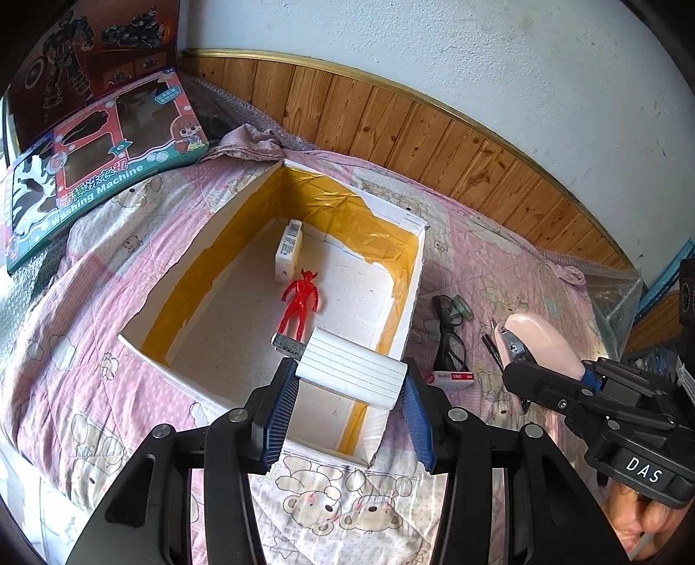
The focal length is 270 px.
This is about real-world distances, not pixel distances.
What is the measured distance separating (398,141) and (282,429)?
62.1cm

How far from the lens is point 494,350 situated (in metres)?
0.405

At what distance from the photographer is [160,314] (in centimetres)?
21.5

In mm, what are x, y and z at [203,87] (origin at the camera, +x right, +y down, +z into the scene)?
(-352, -506, 431)

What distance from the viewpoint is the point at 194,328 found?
0.963 feet

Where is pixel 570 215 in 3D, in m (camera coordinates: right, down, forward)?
(0.641, -0.226, 0.539)

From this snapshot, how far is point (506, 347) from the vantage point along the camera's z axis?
0.412 ft

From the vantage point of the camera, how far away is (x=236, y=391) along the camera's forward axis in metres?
0.273

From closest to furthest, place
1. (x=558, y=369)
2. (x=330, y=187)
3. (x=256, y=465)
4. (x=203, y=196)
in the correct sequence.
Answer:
(x=256, y=465) → (x=558, y=369) → (x=330, y=187) → (x=203, y=196)

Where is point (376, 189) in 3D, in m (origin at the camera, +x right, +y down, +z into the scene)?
(0.066, -0.237, 0.568)

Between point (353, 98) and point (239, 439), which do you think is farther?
point (353, 98)

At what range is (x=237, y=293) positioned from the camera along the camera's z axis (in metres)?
0.338

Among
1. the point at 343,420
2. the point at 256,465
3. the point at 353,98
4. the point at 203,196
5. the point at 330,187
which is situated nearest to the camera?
the point at 256,465

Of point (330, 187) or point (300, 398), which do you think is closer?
point (300, 398)

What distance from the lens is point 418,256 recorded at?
1.024ft

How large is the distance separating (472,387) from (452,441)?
35.1 centimetres

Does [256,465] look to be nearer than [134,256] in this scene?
Yes

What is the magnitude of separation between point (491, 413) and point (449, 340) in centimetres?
14.1

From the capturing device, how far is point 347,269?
416 mm

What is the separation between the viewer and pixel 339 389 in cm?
10.0

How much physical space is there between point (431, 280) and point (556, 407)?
379mm

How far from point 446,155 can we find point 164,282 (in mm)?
609

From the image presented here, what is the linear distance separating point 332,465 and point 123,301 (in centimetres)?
34.8
